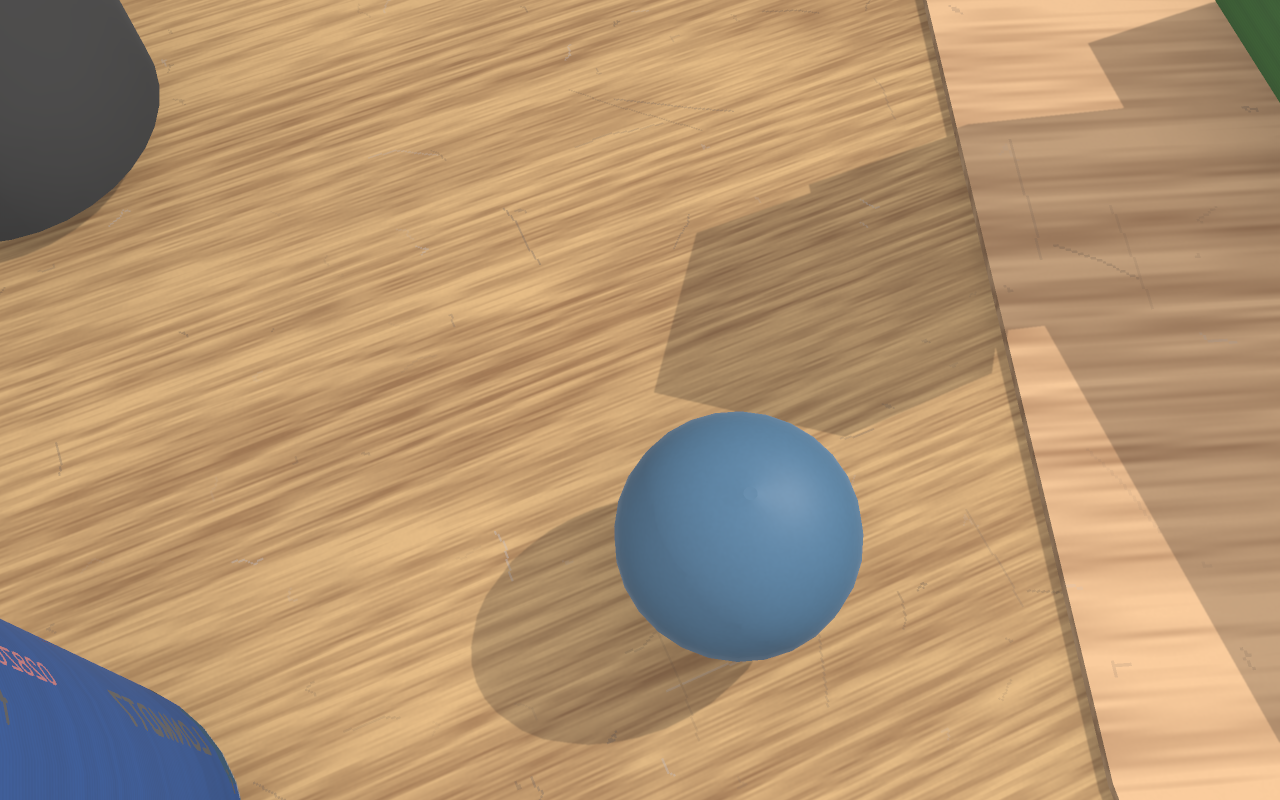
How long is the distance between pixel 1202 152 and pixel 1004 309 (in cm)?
6.5

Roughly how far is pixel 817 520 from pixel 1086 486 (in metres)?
0.073

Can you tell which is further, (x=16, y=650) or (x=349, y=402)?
(x=349, y=402)

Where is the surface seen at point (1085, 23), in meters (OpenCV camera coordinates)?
(0.106, -0.090, 0.270)

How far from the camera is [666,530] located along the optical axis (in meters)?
0.180

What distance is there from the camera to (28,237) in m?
0.244

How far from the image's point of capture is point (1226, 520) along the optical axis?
0.219 meters

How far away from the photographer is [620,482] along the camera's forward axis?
22.3 cm

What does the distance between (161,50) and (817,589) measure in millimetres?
199

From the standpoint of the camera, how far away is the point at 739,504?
0.176m

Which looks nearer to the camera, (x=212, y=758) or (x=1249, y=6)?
(x=212, y=758)

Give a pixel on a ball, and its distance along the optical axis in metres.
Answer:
[738,536], 0.175 metres

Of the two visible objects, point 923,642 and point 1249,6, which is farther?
point 1249,6

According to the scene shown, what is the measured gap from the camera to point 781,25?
0.271 m

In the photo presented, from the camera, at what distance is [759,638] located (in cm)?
18.1

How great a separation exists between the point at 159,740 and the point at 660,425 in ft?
0.350

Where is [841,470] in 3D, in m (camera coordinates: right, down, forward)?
(0.034, 0.012, 0.191)

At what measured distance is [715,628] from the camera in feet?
0.591
